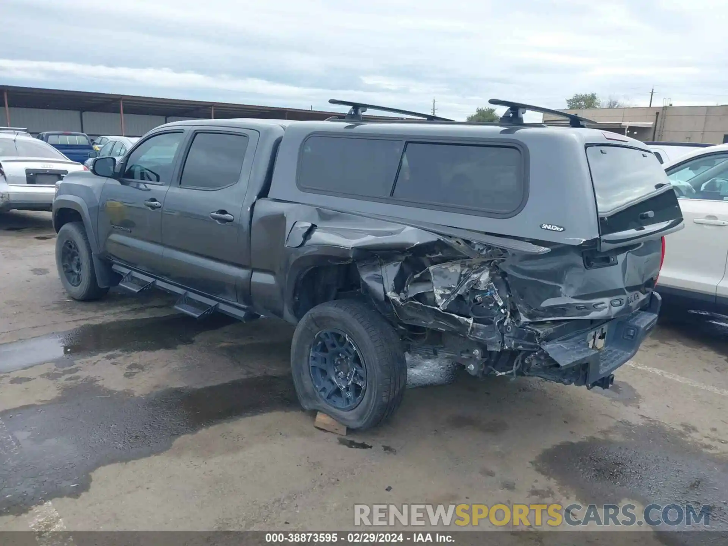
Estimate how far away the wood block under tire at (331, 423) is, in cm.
384.8
